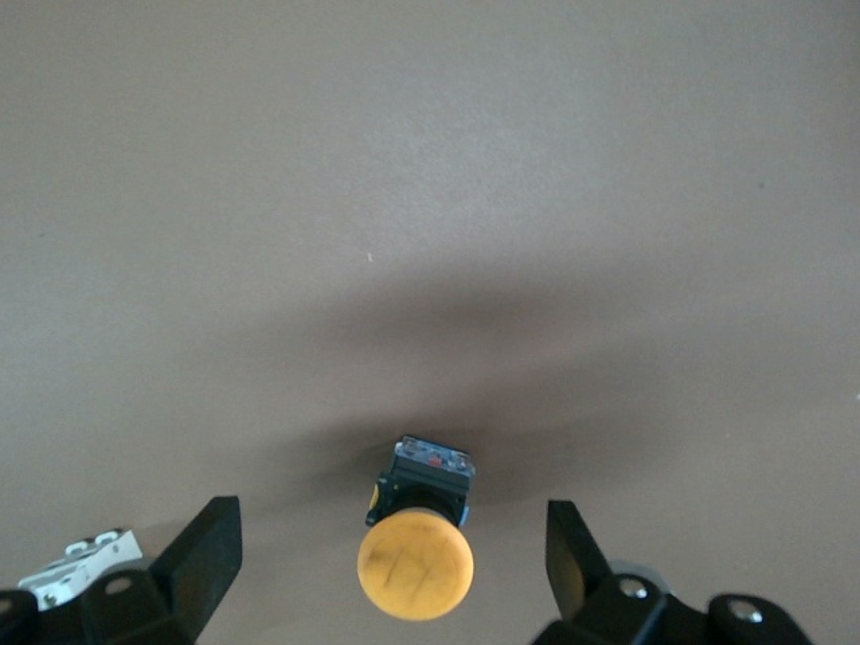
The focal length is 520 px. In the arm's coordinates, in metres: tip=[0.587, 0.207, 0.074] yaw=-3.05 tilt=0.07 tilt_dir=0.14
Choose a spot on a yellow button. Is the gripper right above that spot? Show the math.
Yellow button: pixel (417, 565)
Where the gripper would land: (414, 452)
Offset right in the picture ≈ 0.005 m
Offset up in the picture ≈ -0.020 m
Picture right, in the arm's axes = (cos(yaw), sin(yaw)) = (cos(-3.05), sin(-3.05)) = (-0.996, -0.091)
Picture up, in the arm's axes = (-sin(yaw), cos(yaw)) = (0.091, -0.996)
Move = offset right × picture right + offset up × picture up = 0.005 × (-0.996, -0.091) + (-0.020) × (0.091, -0.996) = (-0.007, 0.019) m
Target = tip + move = (0.587, 0.207) + (-0.007, 0.019) = (0.580, 0.226) m
Distance to move = √((-0.007)² + 0.019²) = 0.02025 m
Lined up (within 0.02 m)? 0.02025 ≥ 0.02, so no
